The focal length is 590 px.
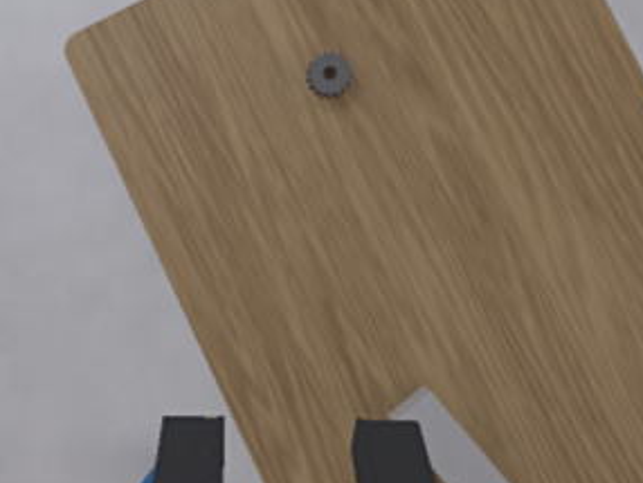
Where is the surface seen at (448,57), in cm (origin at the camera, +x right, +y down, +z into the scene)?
(6.6, -9.9, 33.0)

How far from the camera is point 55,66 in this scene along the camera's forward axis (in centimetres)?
31.3

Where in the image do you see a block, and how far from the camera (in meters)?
[453,452], 0.311 meters

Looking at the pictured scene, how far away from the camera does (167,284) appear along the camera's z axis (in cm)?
31.5

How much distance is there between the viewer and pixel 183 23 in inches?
12.54

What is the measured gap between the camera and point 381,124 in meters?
0.326

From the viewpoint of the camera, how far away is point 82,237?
0.312m

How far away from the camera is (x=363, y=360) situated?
32.1 centimetres

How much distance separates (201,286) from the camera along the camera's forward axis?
1.033ft

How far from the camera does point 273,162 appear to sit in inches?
12.62

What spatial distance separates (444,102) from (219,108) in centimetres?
12.0

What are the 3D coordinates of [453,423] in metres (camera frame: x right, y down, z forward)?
(0.064, 0.091, 0.311)

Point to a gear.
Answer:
(329, 66)
